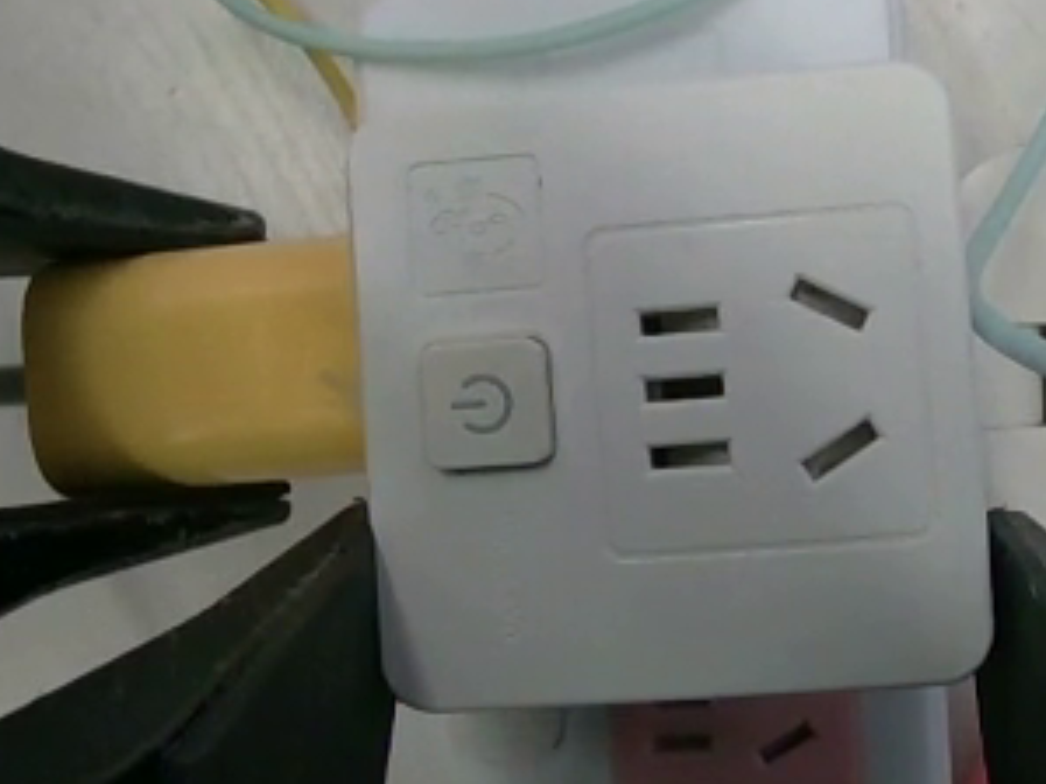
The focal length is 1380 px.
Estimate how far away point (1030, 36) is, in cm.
21.4
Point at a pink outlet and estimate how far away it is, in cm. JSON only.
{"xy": [771, 750], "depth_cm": 18.7}
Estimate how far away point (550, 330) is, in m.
0.133
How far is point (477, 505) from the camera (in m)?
0.133
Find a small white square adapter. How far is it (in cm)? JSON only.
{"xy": [680, 463], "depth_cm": 13.3}
